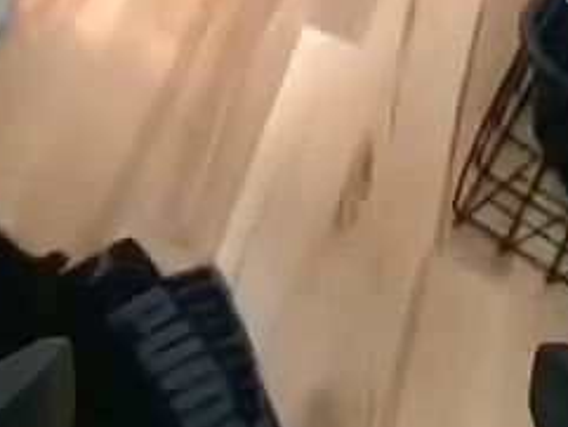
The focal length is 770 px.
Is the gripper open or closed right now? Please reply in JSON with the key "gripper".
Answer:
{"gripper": "open"}
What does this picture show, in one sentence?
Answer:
It shows a pale wood floor seen from a gripper's camera, with a dark fabric-like item at the lower left and a wire frame at the right edge.
How do pixel (x=102, y=366) and pixel (x=437, y=362) compare, which is closer to the camera?
Answer:
pixel (x=102, y=366)
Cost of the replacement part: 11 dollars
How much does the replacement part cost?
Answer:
11 dollars
Report the depth value at the black cloth located at (x=192, y=423). (in centimeters) A rough figure will do. Don't use digits.
Answer:
twenty-eight centimetres
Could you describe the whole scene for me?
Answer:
The camera looks down at a light wooden plank floor. A dark, fabric-like item with rows of grey bars lies at the lower left, and a dark wire frame with a dark rounded object in it stands at the right edge. The tips of two dark gripper fingers show at the lower corners.
